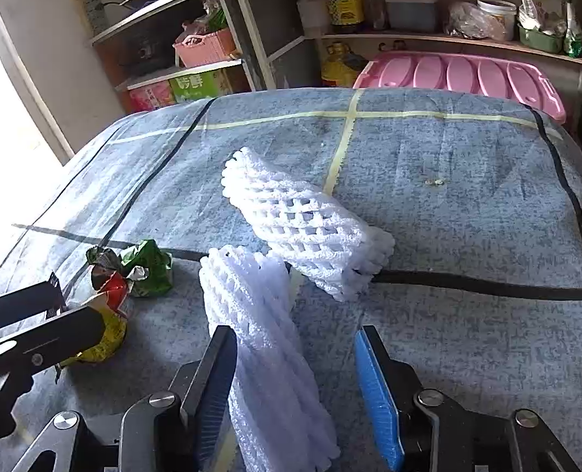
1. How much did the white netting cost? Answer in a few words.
Can't tell from the photo.
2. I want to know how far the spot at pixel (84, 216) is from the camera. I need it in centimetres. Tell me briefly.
Maybe 27.2 cm.
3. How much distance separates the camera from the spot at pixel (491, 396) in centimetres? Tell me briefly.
Maybe 9.9 cm.
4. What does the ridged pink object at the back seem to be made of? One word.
Plastic
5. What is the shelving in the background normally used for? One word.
Storage
